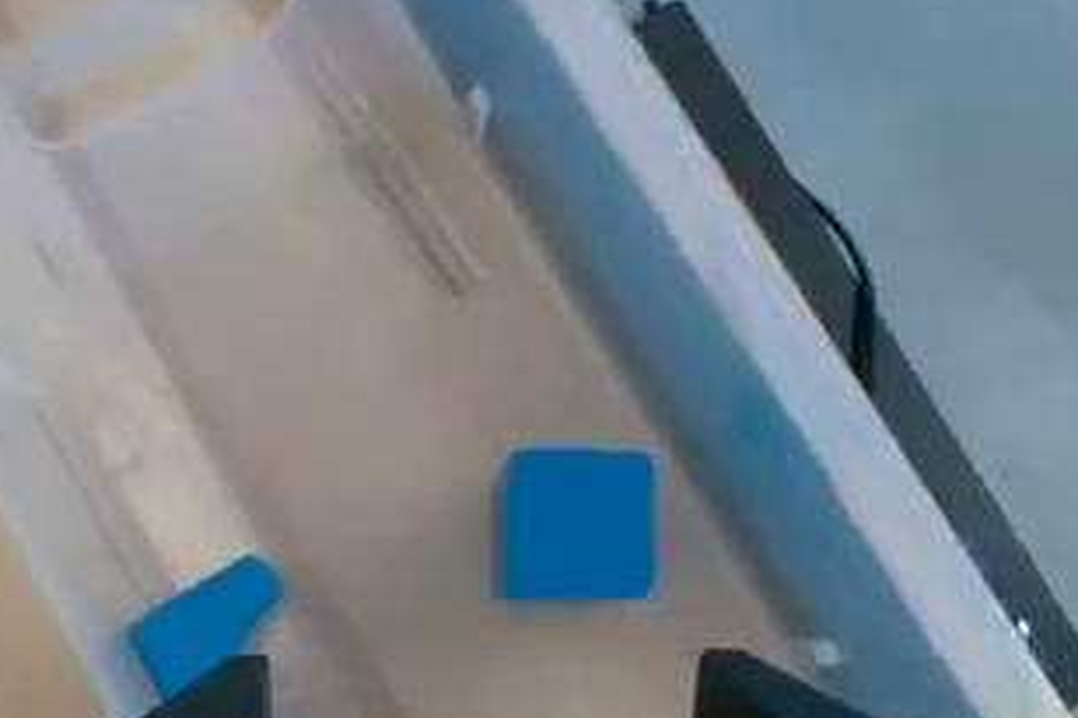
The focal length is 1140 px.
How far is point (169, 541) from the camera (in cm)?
26.4
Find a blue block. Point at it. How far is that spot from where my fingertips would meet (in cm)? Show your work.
Where the fingertips would meet: pixel (500, 699), depth ≈ 10.9 cm
Blue block: pixel (572, 488), depth ≈ 23.1 cm
Ahead = object depth - fingertip depth = 23.1 - 10.9 = 12.2 cm
Right of the fingertips ≈ 2.6 cm
Down from the fingertips ≈ -2.2 cm
Total distance = √(ahead² + right² + down²) = √(12.2² + 2.6² + (-2.2)²) = 12.7 cm
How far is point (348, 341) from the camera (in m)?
0.271
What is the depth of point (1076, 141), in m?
1.220
